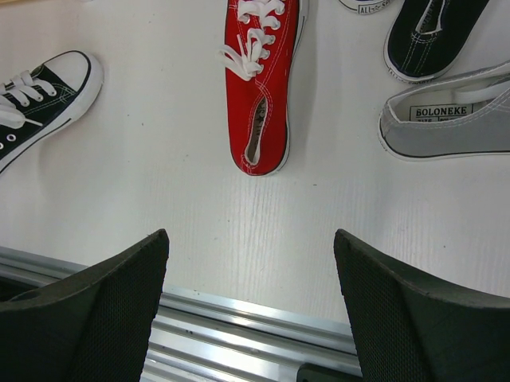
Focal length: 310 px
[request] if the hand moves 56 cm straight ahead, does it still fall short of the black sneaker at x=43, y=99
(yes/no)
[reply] no
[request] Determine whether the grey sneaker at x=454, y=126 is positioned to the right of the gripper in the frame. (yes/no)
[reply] yes
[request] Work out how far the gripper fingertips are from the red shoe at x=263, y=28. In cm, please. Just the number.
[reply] 24.3
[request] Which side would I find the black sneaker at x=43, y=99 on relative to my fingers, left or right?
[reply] left
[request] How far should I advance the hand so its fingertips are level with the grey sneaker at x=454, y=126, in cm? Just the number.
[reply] 11.2
